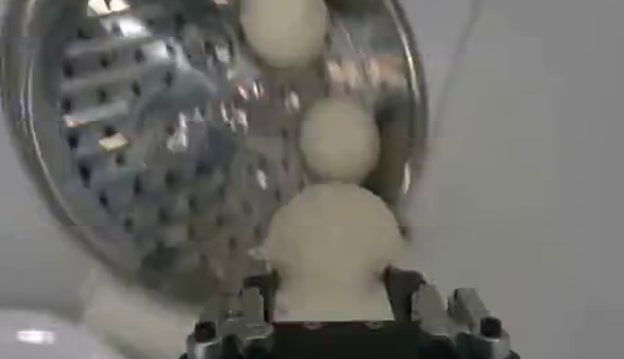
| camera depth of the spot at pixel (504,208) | 491mm |
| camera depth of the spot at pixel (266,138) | 379mm |
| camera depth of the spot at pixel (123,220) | 325mm |
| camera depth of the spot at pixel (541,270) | 425mm |
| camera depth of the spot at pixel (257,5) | 334mm |
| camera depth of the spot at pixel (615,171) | 404mm |
